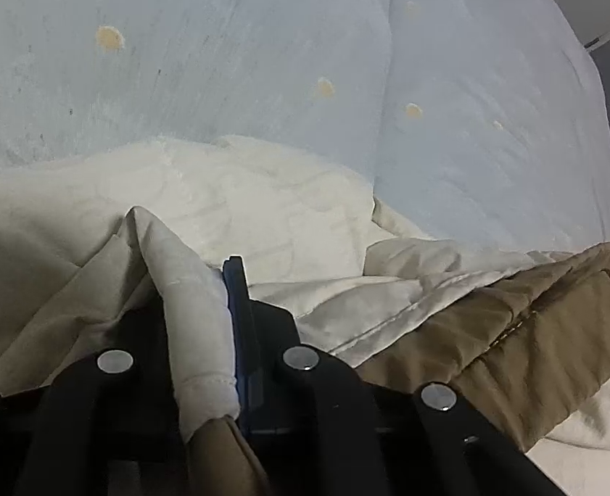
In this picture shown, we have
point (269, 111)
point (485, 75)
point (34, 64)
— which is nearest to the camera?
point (34, 64)

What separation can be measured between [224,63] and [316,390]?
0.166 meters

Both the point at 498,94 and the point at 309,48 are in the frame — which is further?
the point at 498,94

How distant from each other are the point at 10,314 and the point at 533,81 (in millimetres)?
557

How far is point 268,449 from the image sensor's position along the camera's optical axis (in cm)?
7.4

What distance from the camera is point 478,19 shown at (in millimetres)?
415

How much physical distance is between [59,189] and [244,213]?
2.66 inches

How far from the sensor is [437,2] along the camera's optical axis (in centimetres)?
36.2

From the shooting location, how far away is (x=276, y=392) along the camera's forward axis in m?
0.081

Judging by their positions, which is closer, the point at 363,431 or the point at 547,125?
the point at 363,431

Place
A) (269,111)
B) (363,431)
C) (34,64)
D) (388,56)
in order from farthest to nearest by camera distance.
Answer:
(388,56) → (269,111) → (34,64) → (363,431)

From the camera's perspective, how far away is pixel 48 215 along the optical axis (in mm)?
124

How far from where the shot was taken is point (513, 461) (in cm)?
6.3

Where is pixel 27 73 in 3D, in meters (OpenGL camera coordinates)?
(-0.103, 0.064, -0.134)

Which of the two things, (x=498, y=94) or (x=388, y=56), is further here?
(x=498, y=94)

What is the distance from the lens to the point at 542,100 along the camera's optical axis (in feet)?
1.539

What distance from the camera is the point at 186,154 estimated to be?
15.6 cm

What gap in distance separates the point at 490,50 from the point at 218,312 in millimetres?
438

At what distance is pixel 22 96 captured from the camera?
132 mm

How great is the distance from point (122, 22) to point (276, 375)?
0.533 ft

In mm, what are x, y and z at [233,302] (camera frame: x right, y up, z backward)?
(-16, -13, -103)

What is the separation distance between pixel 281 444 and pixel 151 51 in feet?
0.542

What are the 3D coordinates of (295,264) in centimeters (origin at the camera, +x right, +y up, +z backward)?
(-0.4, -0.6, -17.4)
